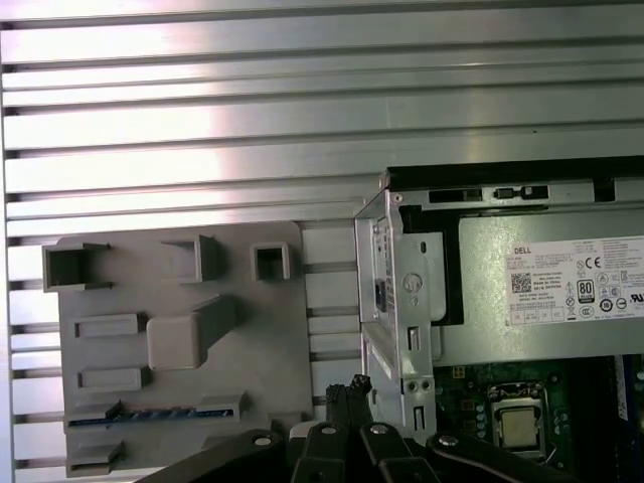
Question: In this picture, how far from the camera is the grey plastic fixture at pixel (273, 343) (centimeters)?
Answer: 35.3 cm

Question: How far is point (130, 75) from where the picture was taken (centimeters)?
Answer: 36.5 cm

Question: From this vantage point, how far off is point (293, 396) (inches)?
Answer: 13.9 in

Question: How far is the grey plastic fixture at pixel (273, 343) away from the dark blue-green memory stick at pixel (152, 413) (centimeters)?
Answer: 11.9 cm

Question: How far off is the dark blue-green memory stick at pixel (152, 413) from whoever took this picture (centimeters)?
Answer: 34.1 cm

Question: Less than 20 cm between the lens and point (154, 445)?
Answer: No

